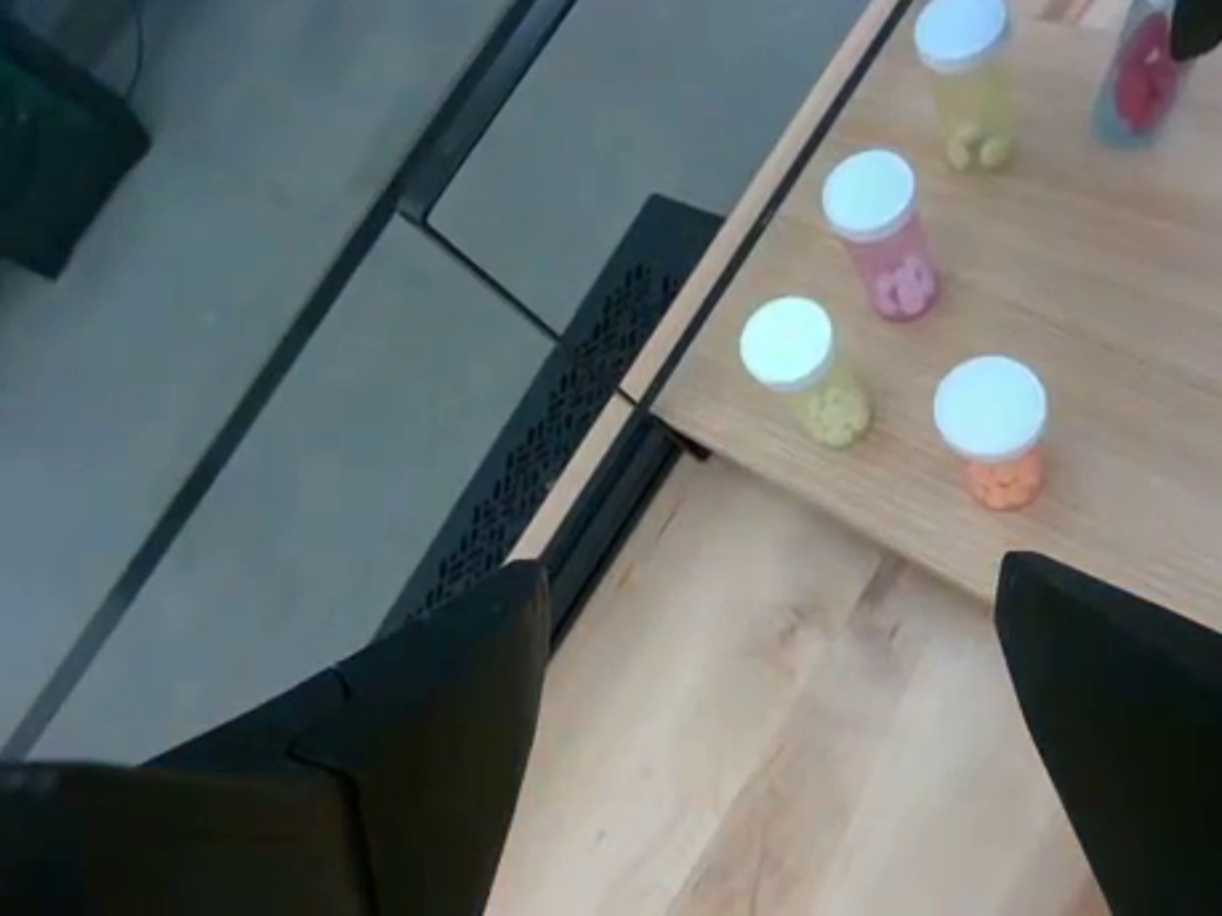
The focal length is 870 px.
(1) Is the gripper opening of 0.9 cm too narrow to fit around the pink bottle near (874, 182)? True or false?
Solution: true
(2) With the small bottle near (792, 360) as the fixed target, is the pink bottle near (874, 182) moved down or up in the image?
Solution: down
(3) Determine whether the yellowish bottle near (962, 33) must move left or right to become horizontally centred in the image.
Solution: left
